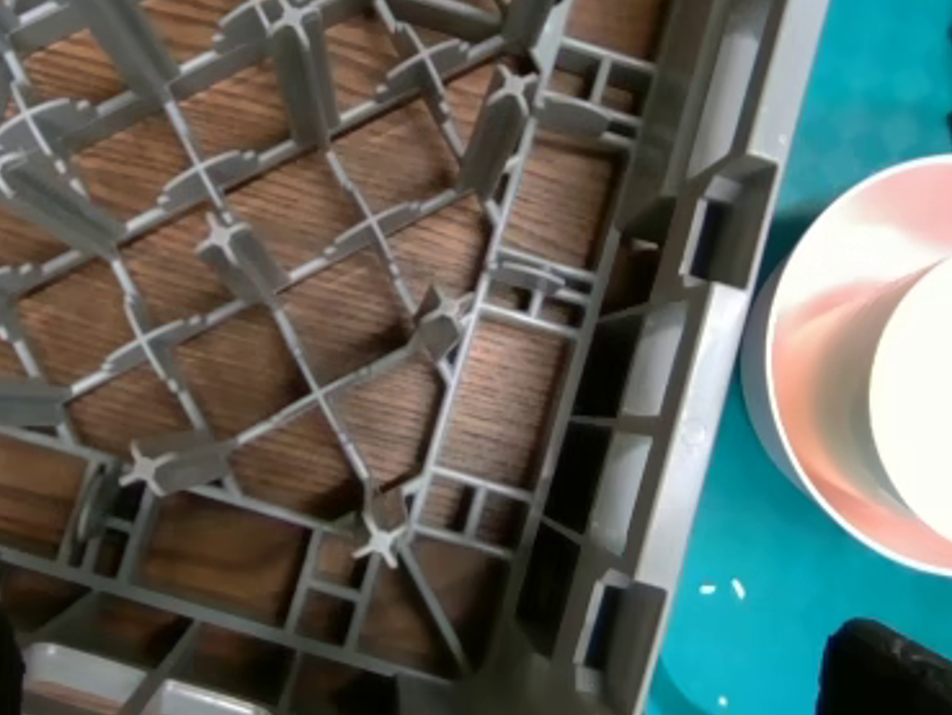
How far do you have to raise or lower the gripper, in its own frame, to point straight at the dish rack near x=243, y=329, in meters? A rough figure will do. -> Move the gripper 0.04 m down.
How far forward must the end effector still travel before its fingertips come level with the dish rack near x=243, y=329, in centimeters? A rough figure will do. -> I'd say 18 cm.
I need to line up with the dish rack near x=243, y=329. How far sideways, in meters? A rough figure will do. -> Looks like 0.06 m to the left.
